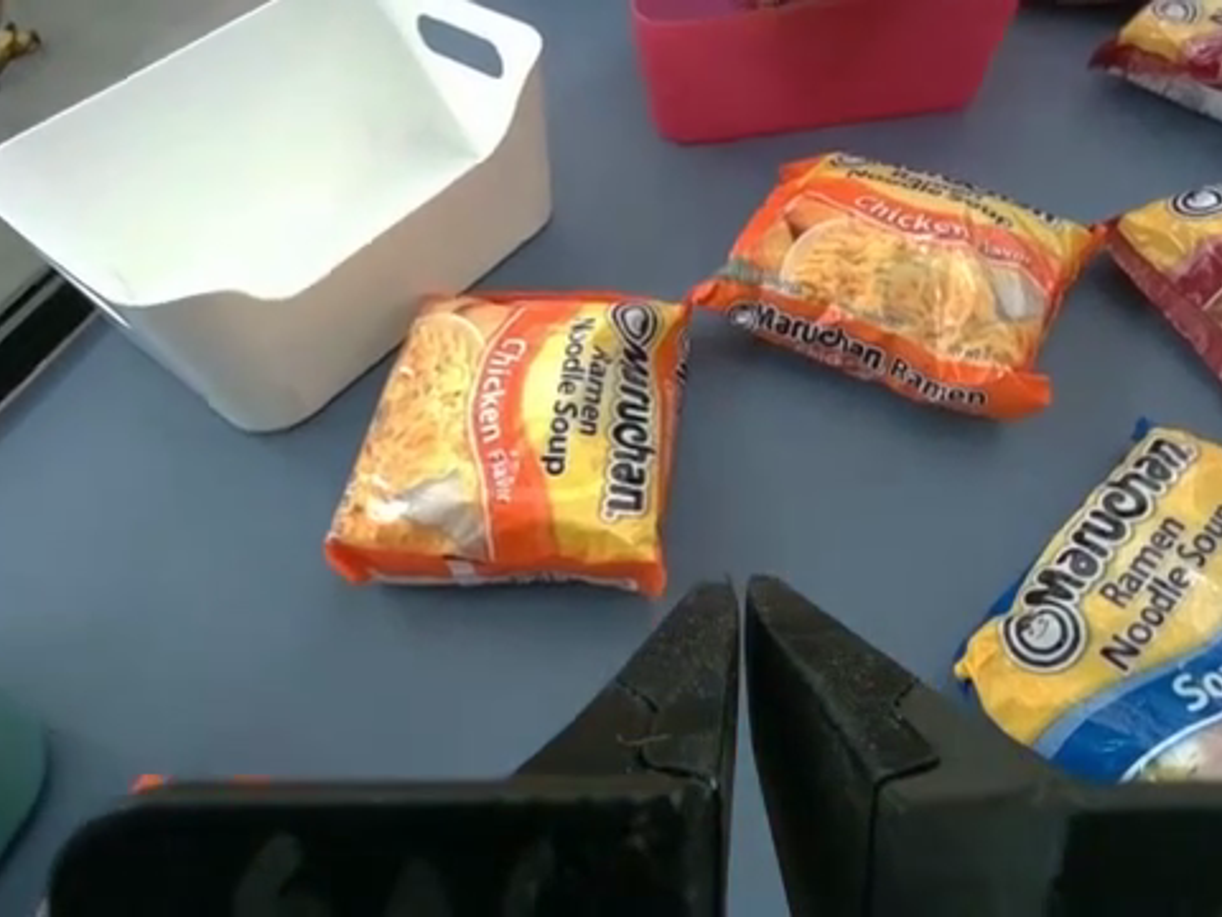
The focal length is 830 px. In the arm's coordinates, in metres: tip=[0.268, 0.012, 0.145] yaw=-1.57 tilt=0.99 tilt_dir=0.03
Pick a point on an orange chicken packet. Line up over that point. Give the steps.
Orange chicken packet: at (515, 439)
Where the gripper would land: (722, 855)
Error right in the picture ≈ -0.065 m
Error up in the picture ≈ 0.120 m
Picture right, in the arm's axes = (cos(yaw), sin(yaw)) = (cos(-1.57), sin(-1.57)) = (0.001, -1.000)
Picture up, in the arm's axes = (-sin(yaw), cos(yaw)) = (1.000, 0.001)
Move = error right * picture right + error up * picture up = -0.065 * (0.001, -1.000) + 0.120 * (1.000, 0.001) = (0.120, 0.065) m
New position = tip + move = (0.268, 0.012) + (0.120, 0.065) = (0.388, 0.077) m
Length of the move = sqrt(0.120^2 + 0.065^2) = 0.136 m
Lined up to begin with (within 0.02 m)? 0.136 >= 0.02, so no
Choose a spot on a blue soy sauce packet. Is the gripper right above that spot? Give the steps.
Blue soy sauce packet: at (1179, 599)
Where the gripper would land: (722, 855)
Error right in the picture ≈ 0.131 m
Error up in the picture ≈ 0.058 m
Picture right, in the arm's axes = (cos(yaw), sin(yaw)) = (cos(-1.57), sin(-1.57)) = (0.001, -1.000)
Picture up, in the arm's axes = (-sin(yaw), cos(yaw)) = (1.000, 0.001)
Move = error right * picture right + error up * picture up = 0.131 * (0.001, -1.000) + 0.058 * (1.000, 0.001) = (0.058, -0.131) m
New position = tip + move = (0.268, 0.012) + (0.058, -0.131) = (0.326, -0.119) m
Length of the move = sqrt(0.058^2 + (-0.131)^2) = 0.143 m
Lined up (within 0.02 m)? 0.143 >= 0.02, so no
